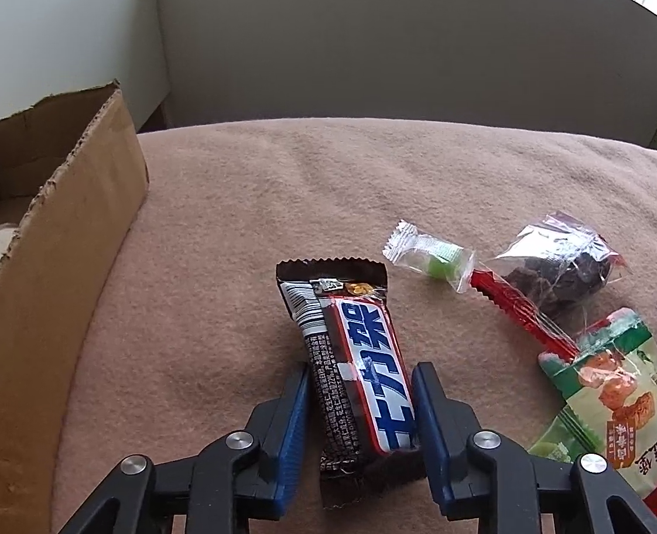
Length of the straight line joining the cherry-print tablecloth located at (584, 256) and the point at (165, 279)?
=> no cherry-print tablecloth in view
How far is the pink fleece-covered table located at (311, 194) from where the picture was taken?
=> 7.1 inches
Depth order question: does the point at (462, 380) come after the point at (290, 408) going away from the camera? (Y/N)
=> Y
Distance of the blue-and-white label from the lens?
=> 4.2 inches
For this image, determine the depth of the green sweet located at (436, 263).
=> 5.6 inches
